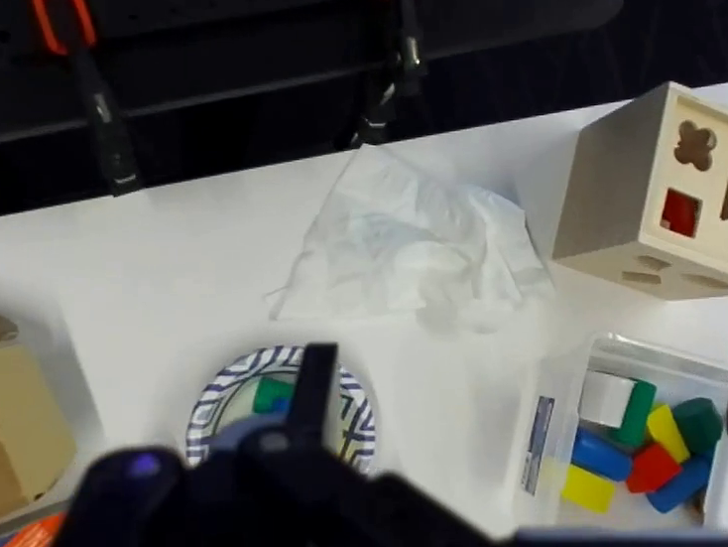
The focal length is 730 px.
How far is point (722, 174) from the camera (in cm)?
61.8
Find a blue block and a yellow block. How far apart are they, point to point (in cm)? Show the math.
Blue block: pixel (689, 480), depth ~ 72.1 cm
Yellow block: pixel (663, 428), depth ~ 72.3 cm
Gap across the image ~ 5.8 cm
Depth gap = 72.3 - 72.1 = 0.2 cm
Distance = sqrt(gap across the image**2 + depth gap**2) = sqrt(5.8**2 + 0.2**2) = 5.8 cm
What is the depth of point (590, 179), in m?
0.683
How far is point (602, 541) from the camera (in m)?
0.095
